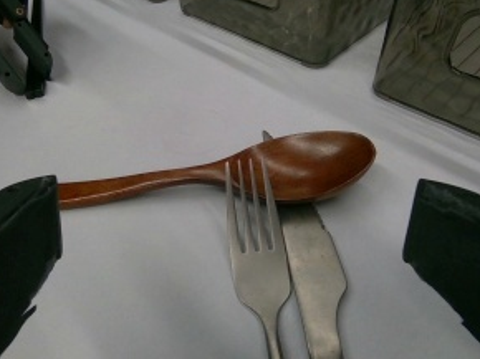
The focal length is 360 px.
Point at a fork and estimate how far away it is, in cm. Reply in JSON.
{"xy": [257, 247], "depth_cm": 16.0}
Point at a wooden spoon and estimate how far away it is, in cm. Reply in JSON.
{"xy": [318, 161], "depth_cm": 16.2}
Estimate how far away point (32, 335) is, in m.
0.15
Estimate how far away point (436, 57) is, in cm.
17.6
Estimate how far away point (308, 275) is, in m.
0.15
